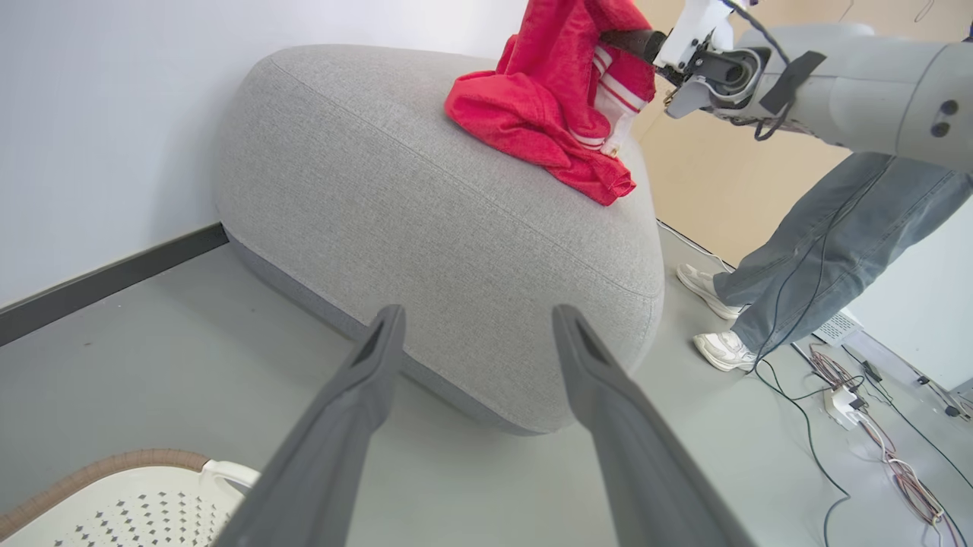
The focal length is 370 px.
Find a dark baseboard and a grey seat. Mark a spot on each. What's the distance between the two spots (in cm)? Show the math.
Dark baseboard: at (115, 273), depth: about 42.3 cm
Grey seat: at (417, 191), depth: about 35.7 cm
Difference across the image: about 38.5 cm
Depth difference = 42.3 - 35.7 = 6.6 cm
Total distance = sqrt(difference across the image^2 + depth difference^2) = sqrt(38.5^2 + 6.6^2) = 39.1 cm
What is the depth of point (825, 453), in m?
0.900
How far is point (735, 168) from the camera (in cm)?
147.1
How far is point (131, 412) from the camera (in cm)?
35.3
